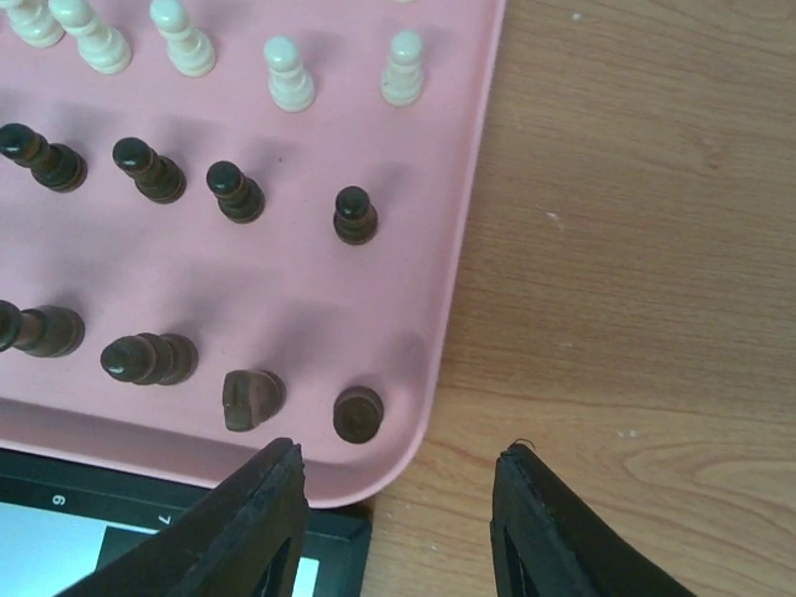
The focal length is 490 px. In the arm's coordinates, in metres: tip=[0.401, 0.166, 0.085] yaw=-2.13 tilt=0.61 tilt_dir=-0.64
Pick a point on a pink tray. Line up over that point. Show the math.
Pink tray: pixel (269, 292)
Spot straight below the gripper: (393, 431)
Offset right in the picture ≈ -0.044 m
Offset up in the picture ≈ 0.047 m
Picture right, in the arm's axes = (cos(yaw), sin(yaw)) = (cos(-2.13), sin(-2.13)) = (-0.531, -0.848)
Picture up, in the arm's axes = (-sin(yaw), cos(yaw)) = (0.848, -0.531)
Move = offset right × picture right + offset up × picture up = -0.044 × (-0.531, -0.848) + 0.047 × (0.848, -0.531) = (0.063, 0.012) m
New position = tip + move = (0.401, 0.166) + (0.063, 0.012) = (0.464, 0.178) m
Distance to move = √(0.063² + 0.012²) = 0.064 m
Lined up already (within 0.02 m)? 0.064 ≥ 0.02, so no
